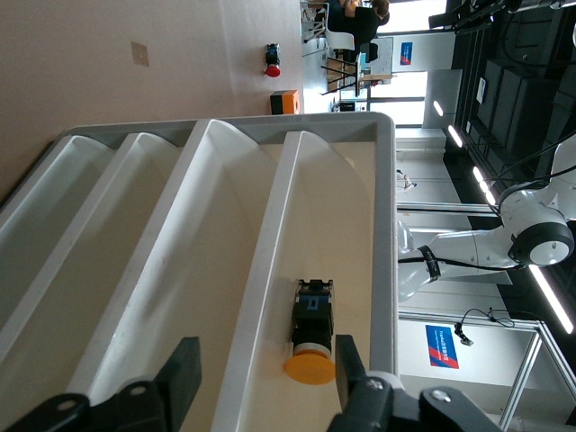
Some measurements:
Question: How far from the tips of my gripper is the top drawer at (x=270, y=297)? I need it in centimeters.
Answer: 3.3 centimeters from the fingertips.

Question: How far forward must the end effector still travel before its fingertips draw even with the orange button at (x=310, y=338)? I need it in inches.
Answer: The orange button at (x=310, y=338): 2.2 inches.

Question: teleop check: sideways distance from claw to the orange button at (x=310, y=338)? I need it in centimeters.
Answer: I'd say 2.3 centimeters right.

